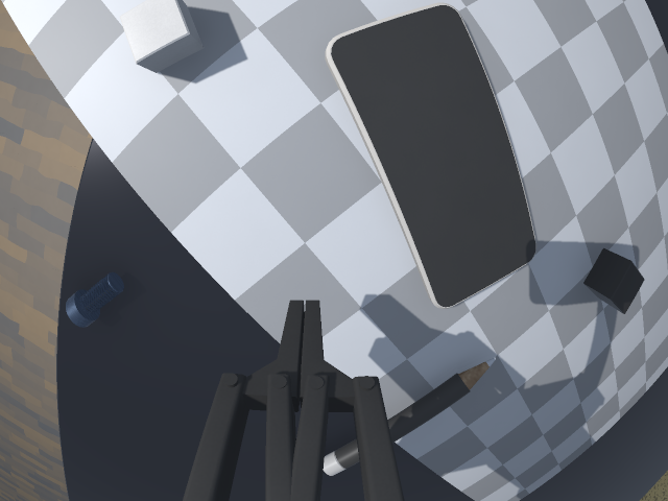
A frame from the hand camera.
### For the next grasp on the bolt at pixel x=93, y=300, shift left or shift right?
The answer is left.

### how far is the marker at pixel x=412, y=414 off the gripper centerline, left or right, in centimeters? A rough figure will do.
It's 6 centimeters to the right.

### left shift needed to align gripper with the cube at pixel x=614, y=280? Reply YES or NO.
NO

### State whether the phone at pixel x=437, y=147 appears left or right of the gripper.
The phone at pixel x=437, y=147? right.

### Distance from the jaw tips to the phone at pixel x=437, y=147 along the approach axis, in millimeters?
I'd say 57 millimeters.

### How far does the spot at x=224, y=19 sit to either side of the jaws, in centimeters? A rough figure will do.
Around 4 centimeters to the left.

